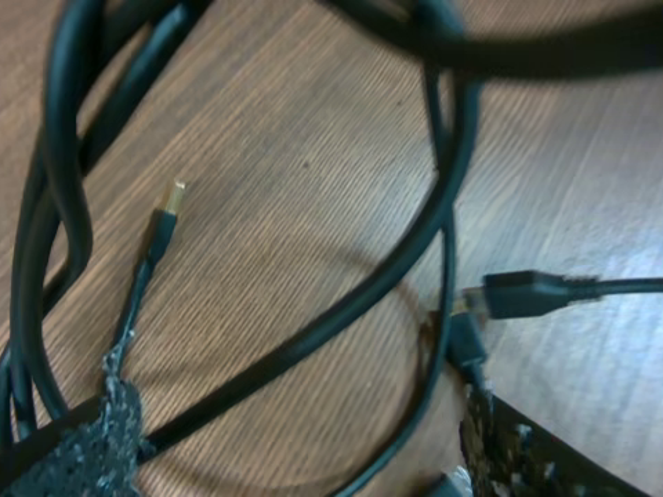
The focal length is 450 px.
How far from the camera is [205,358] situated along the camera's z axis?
0.568 feet

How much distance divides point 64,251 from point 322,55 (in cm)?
15.6

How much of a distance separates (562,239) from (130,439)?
210 millimetres

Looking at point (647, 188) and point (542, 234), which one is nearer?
point (542, 234)

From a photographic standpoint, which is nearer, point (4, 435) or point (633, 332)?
point (4, 435)

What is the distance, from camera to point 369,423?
0.582 ft

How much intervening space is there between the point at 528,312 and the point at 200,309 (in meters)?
0.134

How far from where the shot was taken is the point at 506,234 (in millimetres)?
219

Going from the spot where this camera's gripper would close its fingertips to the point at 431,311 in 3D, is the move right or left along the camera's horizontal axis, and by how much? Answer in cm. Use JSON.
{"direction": "right", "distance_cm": 4.9}

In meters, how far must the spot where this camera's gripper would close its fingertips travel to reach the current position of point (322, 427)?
0.086

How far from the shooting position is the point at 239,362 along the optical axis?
0.574 ft

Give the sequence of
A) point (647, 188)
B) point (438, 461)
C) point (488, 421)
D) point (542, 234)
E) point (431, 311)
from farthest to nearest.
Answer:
point (647, 188)
point (542, 234)
point (431, 311)
point (438, 461)
point (488, 421)

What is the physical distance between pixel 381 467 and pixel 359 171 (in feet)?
0.419

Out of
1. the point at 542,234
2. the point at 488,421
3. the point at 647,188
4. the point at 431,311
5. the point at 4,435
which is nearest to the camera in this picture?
the point at 488,421

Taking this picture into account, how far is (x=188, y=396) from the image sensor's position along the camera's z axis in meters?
0.167

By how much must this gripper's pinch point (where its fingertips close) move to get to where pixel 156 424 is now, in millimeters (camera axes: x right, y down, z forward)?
(-59, 31, 67)

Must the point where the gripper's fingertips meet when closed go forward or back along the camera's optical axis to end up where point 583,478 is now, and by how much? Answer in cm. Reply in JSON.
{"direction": "back", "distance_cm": 3.3}

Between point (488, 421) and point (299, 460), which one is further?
point (299, 460)

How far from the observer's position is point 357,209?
0.208 metres

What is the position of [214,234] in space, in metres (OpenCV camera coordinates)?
(-0.050, -0.006, 0.190)

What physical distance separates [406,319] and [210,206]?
98 mm

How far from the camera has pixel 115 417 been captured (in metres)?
0.082

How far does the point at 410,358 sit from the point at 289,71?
15.1 centimetres

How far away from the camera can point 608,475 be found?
63 millimetres

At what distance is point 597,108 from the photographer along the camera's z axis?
0.259 metres

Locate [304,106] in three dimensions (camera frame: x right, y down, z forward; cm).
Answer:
(-1.4, -7.0, 22.1)

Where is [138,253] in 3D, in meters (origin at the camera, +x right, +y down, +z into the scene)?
(-0.080, 0.002, 0.181)
